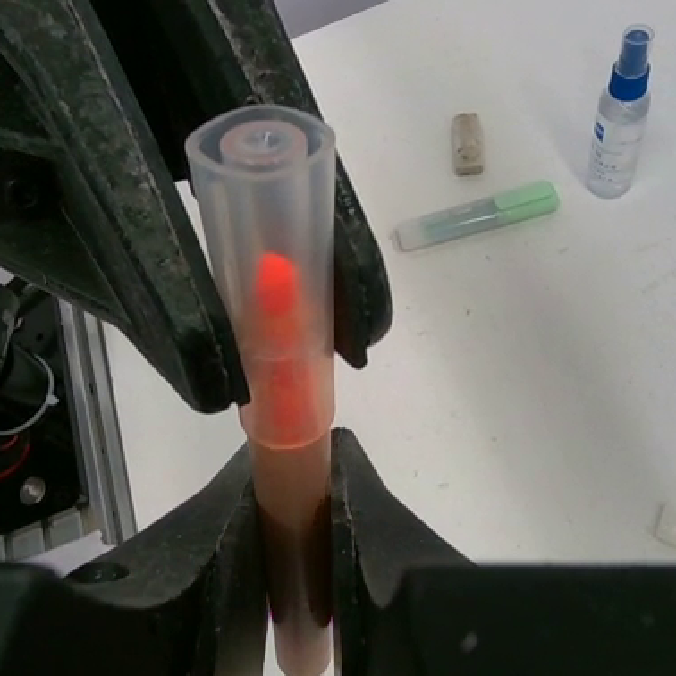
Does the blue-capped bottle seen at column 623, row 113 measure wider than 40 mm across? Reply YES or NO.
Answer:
NO
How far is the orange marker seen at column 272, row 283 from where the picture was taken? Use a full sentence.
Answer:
The estimated depth of the orange marker seen at column 272, row 283 from the camera is 72 mm.
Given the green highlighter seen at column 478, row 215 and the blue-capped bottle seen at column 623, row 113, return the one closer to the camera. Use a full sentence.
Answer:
In the depth comparison of the green highlighter seen at column 478, row 215 and the blue-capped bottle seen at column 623, row 113, the closer one is the blue-capped bottle.
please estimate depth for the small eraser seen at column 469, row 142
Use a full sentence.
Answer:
The distance between the lens and the small eraser seen at column 469, row 142 is 543 mm.
